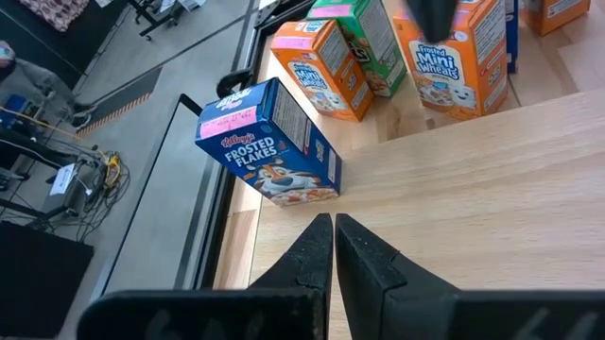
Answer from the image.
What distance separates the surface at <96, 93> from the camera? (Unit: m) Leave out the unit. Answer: 4.113
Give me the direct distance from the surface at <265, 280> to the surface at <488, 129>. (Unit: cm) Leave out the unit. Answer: 25.2
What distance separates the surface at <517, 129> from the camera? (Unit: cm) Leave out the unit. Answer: 23.7
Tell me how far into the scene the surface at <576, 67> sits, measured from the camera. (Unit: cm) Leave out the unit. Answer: 28.0
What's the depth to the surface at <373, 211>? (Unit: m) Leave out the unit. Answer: 0.266
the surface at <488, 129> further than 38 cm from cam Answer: nope
